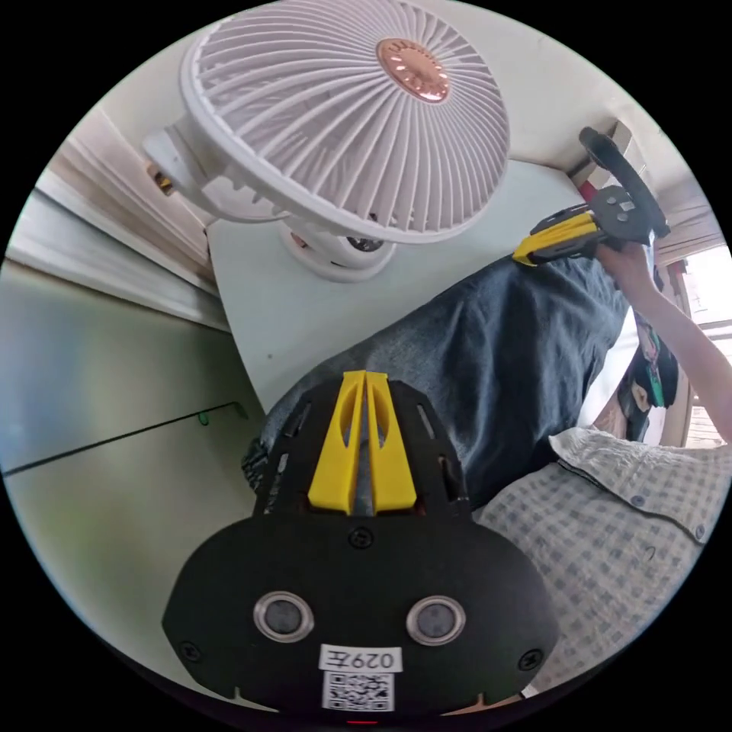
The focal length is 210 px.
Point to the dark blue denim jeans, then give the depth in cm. (489, 366), 23.3 centimetres
